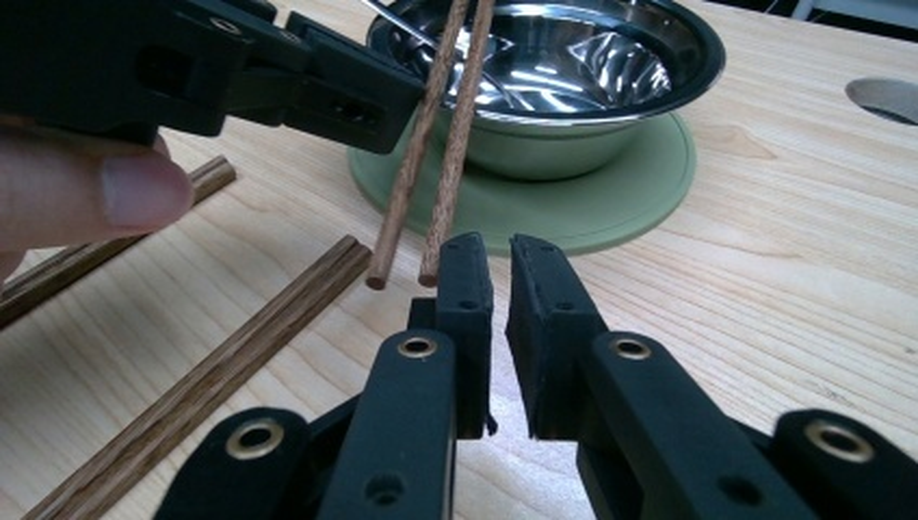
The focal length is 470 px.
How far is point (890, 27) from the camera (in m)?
1.422
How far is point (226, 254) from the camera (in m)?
0.180
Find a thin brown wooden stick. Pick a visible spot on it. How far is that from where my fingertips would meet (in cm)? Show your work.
Where the fingertips would meet: at (495, 287), depth: about 11.2 cm
Thin brown wooden stick: at (115, 469), depth: about 12.4 cm
Ahead = object depth - fingertip depth = 12.4 - 11.2 = 1.2 cm
Right of the fingertips: about -10.0 cm
Down from the fingertips: about 4.9 cm
Total distance = sqrt(ahead^2 + right^2 + down^2) = sqrt(1.2^2 + (-10.0)^2 + 4.9^2) = 11.2 cm
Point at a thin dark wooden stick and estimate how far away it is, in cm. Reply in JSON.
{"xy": [460, 126], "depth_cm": 13.6}
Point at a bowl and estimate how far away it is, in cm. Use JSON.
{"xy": [598, 63], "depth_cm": 22.3}
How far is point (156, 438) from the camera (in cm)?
12.9
